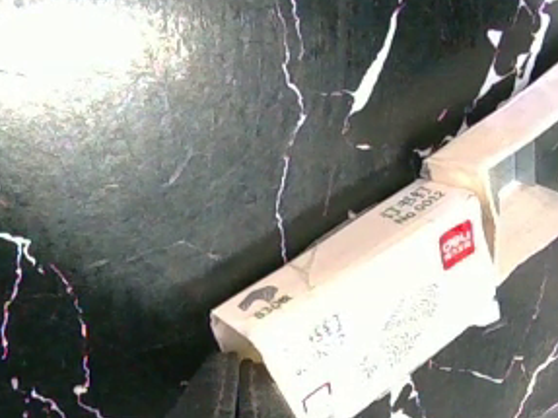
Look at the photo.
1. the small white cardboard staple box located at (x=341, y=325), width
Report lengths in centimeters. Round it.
Something like 3cm.
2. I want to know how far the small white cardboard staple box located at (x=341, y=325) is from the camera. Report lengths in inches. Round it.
I'd estimate 5in.
